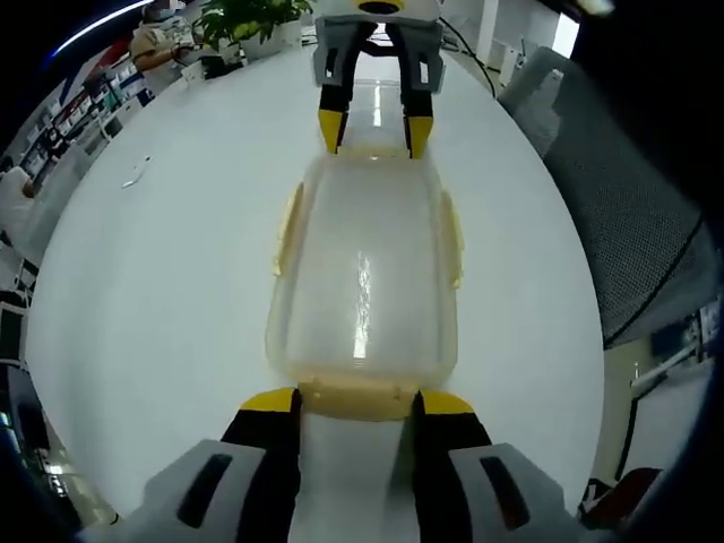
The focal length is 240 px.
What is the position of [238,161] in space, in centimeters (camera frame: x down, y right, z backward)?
(-12.3, -12.6, -20.5)

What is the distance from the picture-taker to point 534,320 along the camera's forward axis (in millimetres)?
136

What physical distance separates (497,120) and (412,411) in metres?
0.370

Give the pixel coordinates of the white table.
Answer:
(147, 282)

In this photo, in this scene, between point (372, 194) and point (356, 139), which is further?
point (356, 139)

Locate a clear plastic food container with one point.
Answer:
[362,272]

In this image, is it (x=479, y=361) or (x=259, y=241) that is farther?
(x=259, y=241)

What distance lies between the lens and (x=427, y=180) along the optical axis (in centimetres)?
18.3

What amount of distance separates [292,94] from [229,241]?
0.889 feet

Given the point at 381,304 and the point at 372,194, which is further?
the point at 372,194

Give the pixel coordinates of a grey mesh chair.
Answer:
(634, 204)

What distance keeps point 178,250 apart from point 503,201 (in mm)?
290

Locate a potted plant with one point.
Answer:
(243, 16)

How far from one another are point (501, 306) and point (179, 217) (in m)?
0.284

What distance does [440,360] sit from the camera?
129mm

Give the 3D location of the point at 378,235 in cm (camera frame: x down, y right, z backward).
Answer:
(-2.9, 1.3, -16.0)

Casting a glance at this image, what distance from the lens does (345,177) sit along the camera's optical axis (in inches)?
7.21

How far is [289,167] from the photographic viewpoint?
0.194m

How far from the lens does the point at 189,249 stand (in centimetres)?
16.3

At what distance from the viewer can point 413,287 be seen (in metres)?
0.145

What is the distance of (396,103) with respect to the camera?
0.813 feet
